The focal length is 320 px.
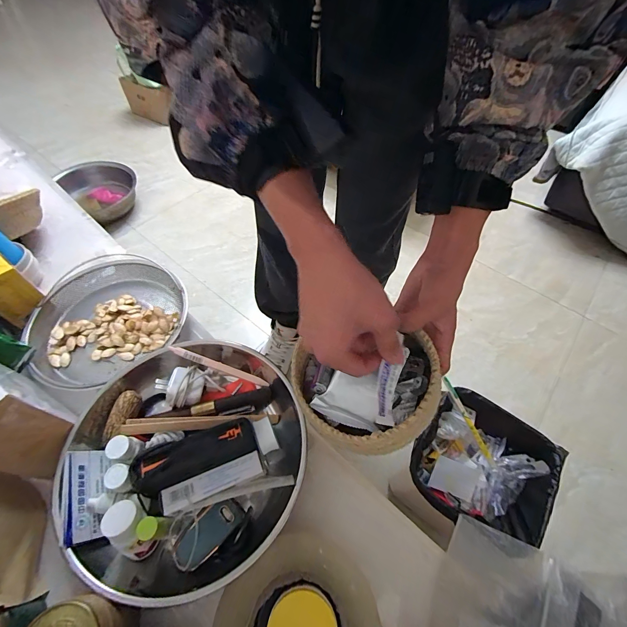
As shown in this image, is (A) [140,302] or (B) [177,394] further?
(A) [140,302]

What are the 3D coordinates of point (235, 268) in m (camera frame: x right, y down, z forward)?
(-0.287, -0.167, 1.168)

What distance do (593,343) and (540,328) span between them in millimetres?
169

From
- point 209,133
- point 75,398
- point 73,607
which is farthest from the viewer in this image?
point 75,398

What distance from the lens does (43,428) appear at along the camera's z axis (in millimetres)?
369

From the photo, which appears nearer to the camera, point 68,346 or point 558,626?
point 558,626

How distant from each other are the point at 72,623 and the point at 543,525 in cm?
65.4

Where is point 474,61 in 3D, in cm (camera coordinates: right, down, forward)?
(13.3, -20.8, 26.1)

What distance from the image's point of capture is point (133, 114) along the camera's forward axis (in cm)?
171.3

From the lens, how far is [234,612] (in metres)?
0.271

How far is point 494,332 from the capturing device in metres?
1.019

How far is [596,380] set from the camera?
3.140 feet

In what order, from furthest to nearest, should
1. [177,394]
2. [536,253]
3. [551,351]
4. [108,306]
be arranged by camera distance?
[536,253] → [551,351] → [108,306] → [177,394]

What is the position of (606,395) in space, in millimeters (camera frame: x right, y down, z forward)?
(861, 241, 929)

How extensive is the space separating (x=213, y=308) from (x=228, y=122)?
0.877 meters

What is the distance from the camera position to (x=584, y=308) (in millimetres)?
1129

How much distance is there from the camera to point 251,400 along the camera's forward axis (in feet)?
1.341

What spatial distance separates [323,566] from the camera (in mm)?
292

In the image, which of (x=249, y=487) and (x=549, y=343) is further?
(x=549, y=343)

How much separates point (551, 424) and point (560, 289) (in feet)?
1.915

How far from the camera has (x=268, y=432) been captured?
0.366m

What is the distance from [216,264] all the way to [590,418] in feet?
4.161

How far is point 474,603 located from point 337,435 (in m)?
0.196
